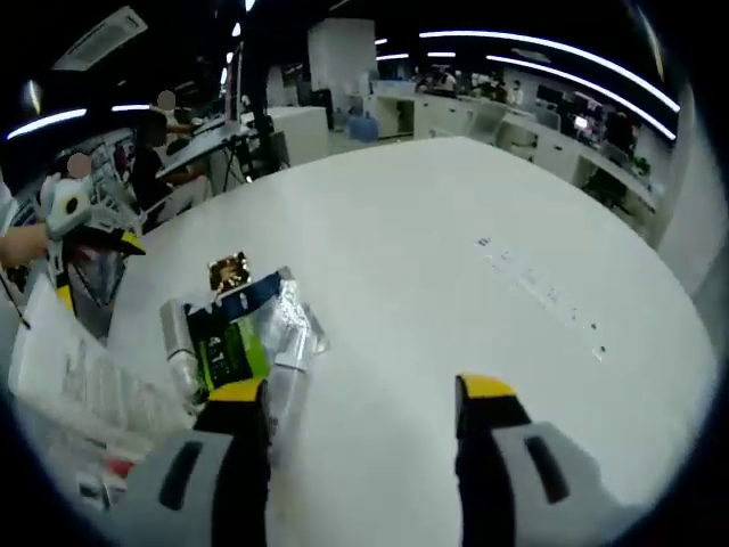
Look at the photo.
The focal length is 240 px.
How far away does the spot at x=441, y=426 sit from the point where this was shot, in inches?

6.0 inches.

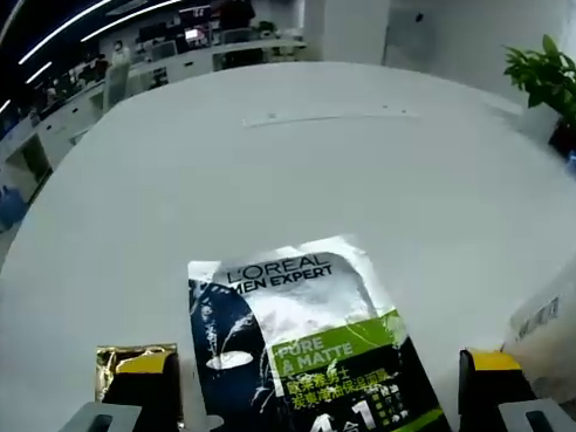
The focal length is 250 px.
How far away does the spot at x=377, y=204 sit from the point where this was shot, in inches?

7.8 inches.

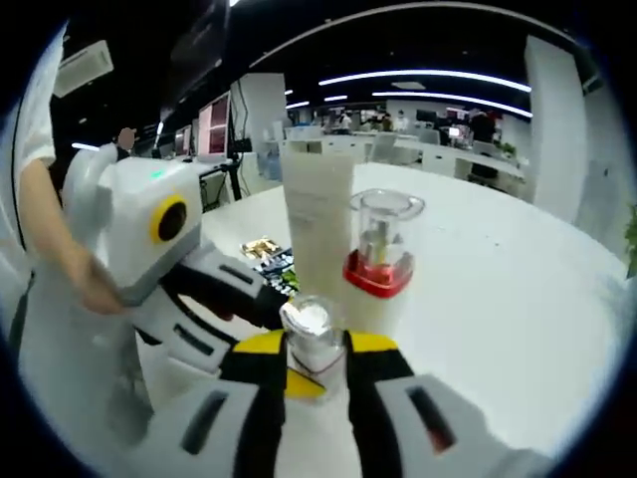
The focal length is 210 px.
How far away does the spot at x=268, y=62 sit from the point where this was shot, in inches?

130.2 inches.

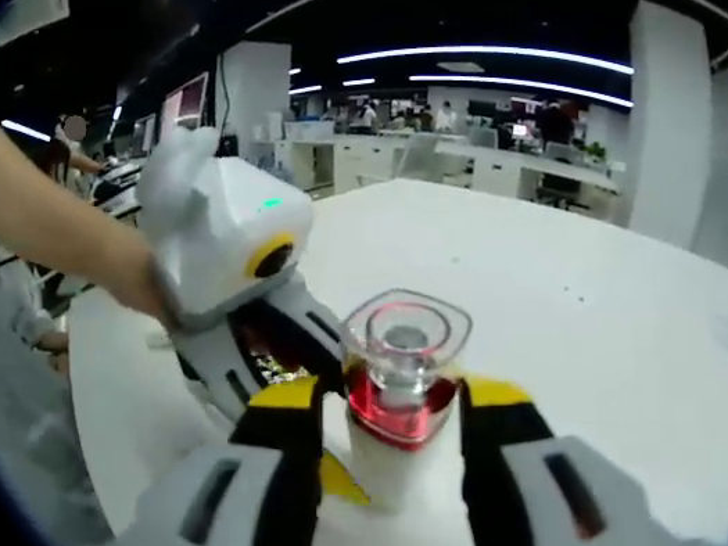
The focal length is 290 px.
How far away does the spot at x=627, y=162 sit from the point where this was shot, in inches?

64.9 inches.

